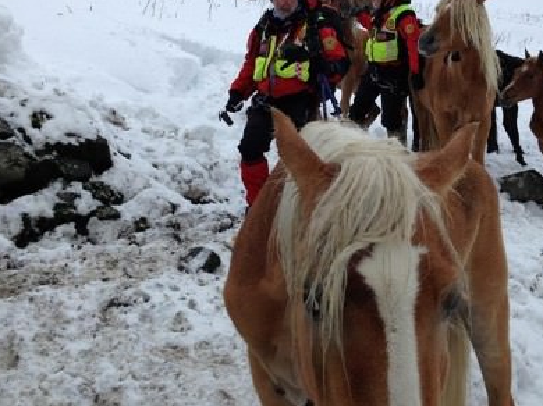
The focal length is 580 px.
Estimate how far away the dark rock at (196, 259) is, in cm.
458.6
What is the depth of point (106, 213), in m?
4.994
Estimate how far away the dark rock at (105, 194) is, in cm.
518.2
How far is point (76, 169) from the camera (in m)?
5.137
